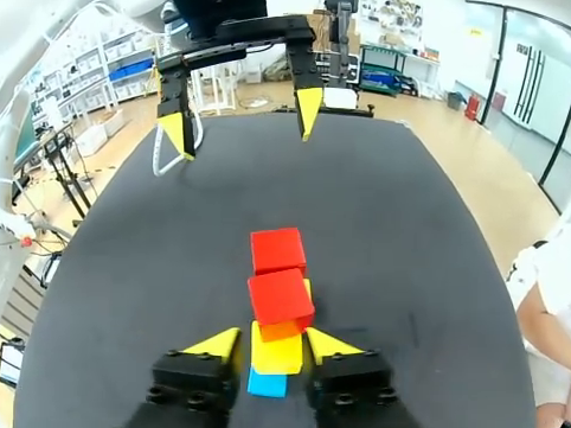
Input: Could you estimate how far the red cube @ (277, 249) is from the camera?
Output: Roughly 151 millimeters from the viewpoint.
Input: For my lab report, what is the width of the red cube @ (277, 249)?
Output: Approximately 31 millimeters.
